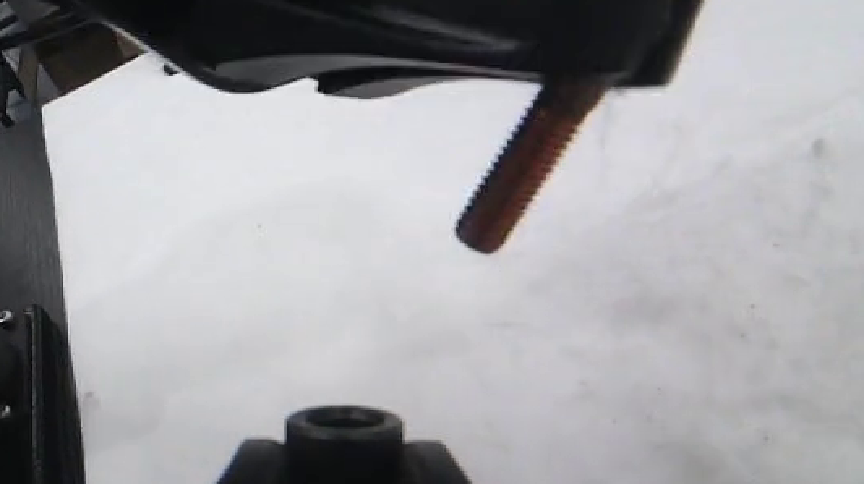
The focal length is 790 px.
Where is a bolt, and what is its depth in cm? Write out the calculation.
Location: (563, 104)
Endpoints: (470, 245), (580, 79)
Size in the image = √((580 - 470)² + (245 - 79)²) = 199 px
Real size ≈ 3.3 cm
Distance from the camera = focal length · real size / size in the image = 790 · 3.3 / 199 = 13.1 cm
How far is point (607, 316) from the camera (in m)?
0.308
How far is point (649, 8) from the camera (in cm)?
11.0
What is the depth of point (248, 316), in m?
0.381
